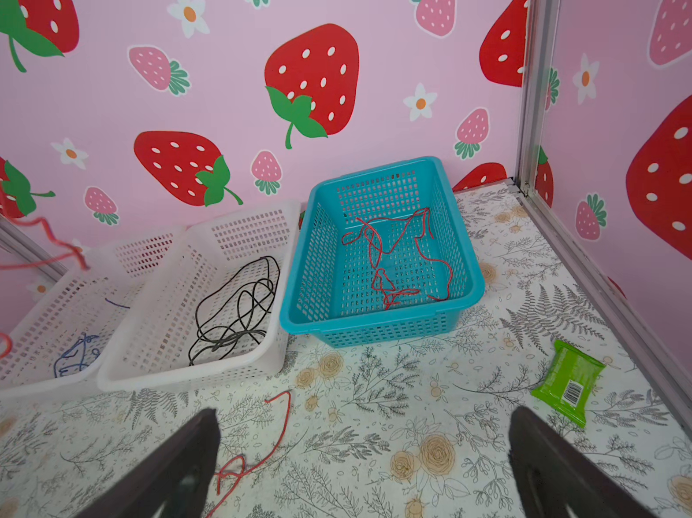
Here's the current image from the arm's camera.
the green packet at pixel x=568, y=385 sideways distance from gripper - 23.1 cm to the right
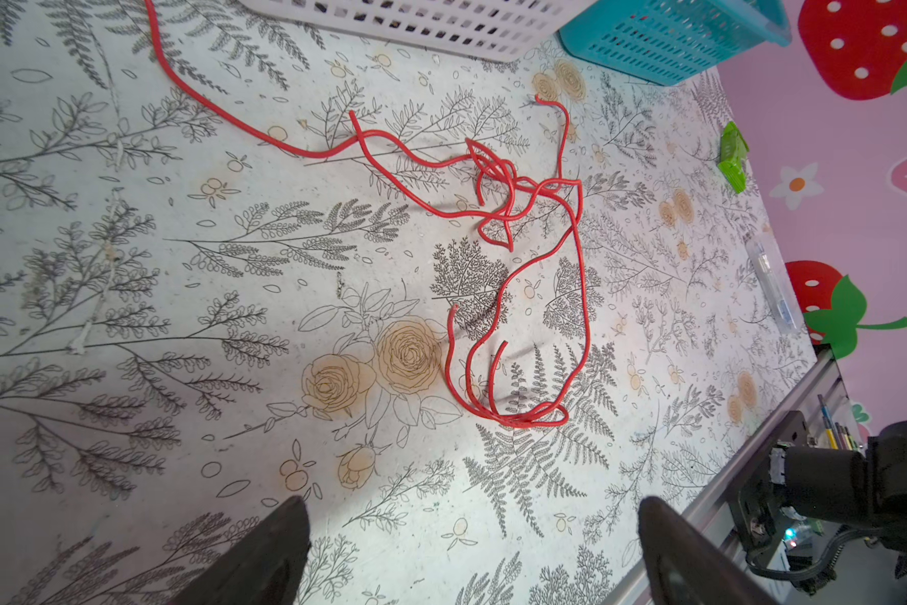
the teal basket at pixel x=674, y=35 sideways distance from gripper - 17.2 cm to the right
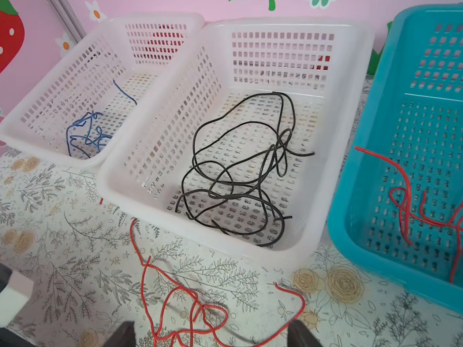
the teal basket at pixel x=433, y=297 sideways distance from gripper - 15.3 cm to the right
